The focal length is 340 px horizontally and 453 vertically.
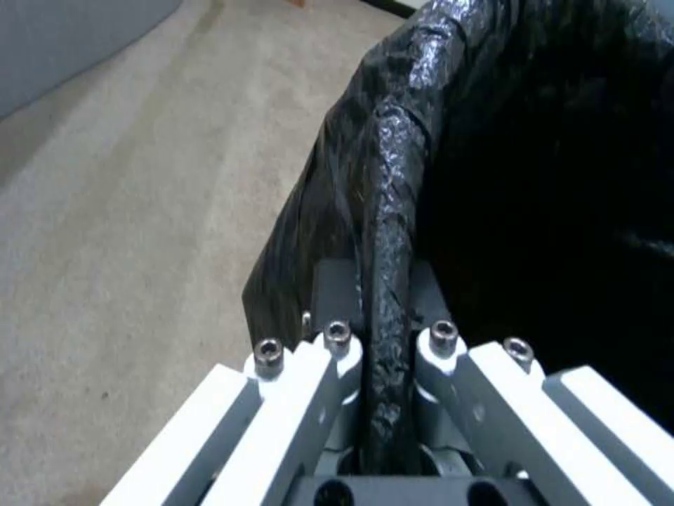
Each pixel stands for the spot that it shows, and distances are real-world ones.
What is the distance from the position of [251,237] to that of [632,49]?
588 millimetres

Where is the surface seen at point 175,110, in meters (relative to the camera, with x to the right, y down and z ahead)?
(-0.378, -0.248, 0.802)

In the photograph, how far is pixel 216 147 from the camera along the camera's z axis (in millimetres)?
772

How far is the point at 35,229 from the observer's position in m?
0.531

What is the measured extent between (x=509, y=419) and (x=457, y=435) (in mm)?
23

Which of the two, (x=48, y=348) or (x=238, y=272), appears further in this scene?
(x=238, y=272)

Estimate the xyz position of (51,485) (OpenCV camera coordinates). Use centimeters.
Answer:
(-31.5, 19.3, 37.5)

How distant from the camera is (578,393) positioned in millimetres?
70

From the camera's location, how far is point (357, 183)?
0.117 m

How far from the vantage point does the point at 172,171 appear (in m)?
0.689

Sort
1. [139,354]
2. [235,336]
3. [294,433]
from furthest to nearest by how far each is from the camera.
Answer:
[235,336]
[139,354]
[294,433]

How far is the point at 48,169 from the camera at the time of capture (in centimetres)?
59.9

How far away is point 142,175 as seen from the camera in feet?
2.165

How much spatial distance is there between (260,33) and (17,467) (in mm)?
1095

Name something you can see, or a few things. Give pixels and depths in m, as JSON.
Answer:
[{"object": "folded black bag", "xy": [393, 211], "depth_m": 0.098}]

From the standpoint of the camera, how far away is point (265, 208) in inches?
27.99

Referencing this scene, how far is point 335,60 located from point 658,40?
3.894ft

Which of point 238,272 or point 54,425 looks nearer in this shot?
point 54,425
